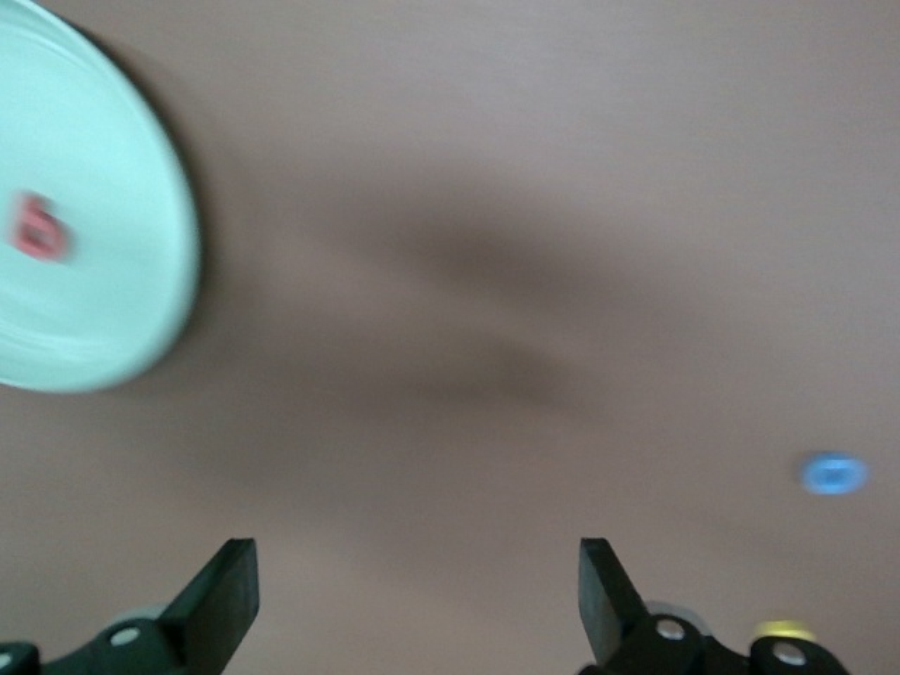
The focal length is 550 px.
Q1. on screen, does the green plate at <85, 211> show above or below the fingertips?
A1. above

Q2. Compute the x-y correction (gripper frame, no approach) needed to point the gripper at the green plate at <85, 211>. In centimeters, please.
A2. 18 cm left / 12 cm up

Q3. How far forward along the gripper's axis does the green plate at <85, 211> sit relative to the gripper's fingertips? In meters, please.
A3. 0.13 m

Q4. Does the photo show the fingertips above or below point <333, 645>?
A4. above

